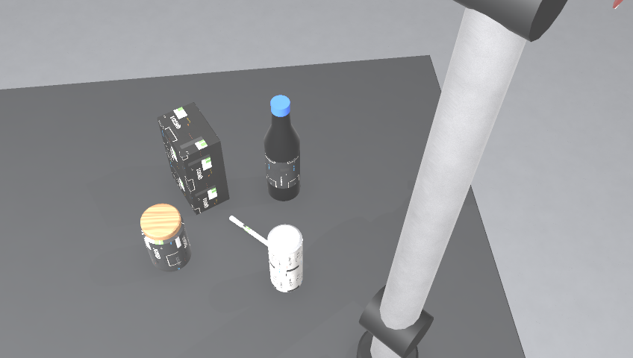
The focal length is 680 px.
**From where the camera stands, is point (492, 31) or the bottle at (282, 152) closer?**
point (492, 31)

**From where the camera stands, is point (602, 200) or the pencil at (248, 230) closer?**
pencil at (248, 230)

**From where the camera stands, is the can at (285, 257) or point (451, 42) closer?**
can at (285, 257)

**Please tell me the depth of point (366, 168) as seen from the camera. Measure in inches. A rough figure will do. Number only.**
50

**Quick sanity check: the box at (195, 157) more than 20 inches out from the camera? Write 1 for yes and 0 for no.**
1

